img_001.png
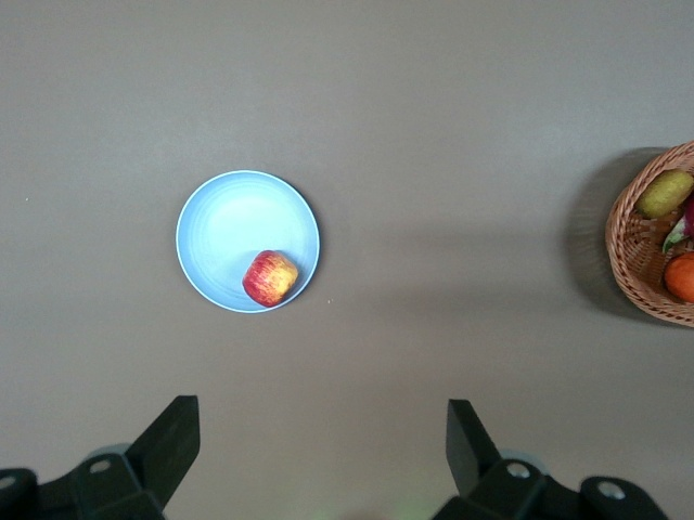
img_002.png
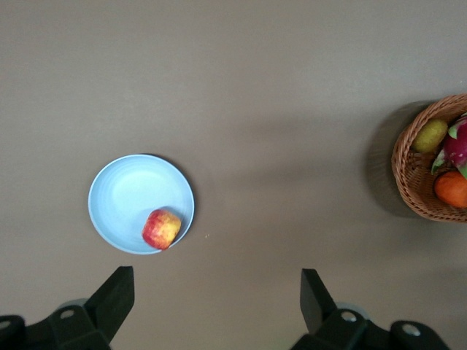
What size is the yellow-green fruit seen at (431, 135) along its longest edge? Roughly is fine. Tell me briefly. About 7 centimeters, I think.
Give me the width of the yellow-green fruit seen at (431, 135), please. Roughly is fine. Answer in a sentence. I'd say 4 centimeters.
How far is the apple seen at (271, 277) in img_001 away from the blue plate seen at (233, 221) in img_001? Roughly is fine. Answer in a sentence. It's about 11 centimeters.
